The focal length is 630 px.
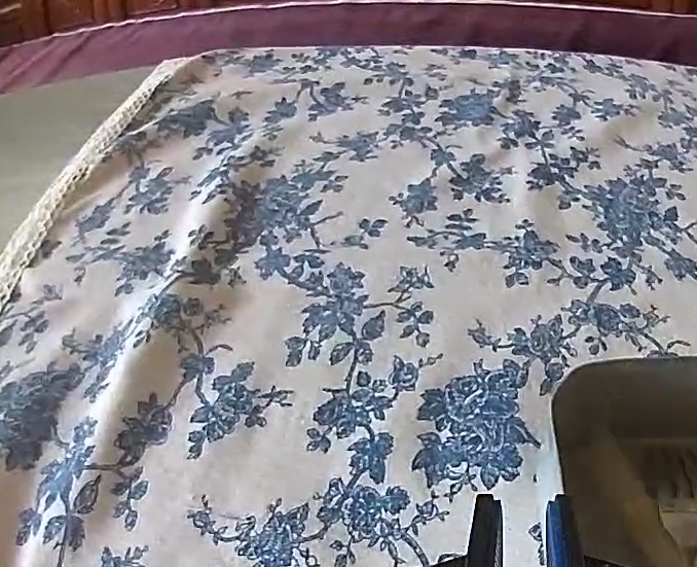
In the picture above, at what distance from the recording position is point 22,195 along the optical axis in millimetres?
477

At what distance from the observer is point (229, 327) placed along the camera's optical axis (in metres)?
0.332

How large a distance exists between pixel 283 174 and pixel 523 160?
0.169 meters

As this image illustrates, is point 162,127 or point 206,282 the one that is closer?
point 206,282

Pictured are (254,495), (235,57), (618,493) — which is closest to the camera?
(618,493)

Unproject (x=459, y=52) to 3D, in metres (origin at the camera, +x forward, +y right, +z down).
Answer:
(0.591, 0.098, -0.229)

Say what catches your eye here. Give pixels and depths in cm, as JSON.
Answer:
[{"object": "bench", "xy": [390, 22], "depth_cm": 101.4}]

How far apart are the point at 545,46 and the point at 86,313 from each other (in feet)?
2.631

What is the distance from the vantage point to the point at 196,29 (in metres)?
1.103

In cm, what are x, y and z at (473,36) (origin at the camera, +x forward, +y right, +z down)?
(94.6, 17.9, -39.7)

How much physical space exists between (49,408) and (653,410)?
291 millimetres

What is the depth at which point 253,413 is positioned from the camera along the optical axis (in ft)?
0.943

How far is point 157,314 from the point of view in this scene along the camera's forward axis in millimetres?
334

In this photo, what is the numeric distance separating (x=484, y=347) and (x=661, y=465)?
0.341ft

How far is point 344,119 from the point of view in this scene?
0.496 meters

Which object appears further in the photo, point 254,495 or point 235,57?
point 235,57

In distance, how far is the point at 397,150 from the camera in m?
0.450

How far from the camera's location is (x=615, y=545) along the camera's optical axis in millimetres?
205
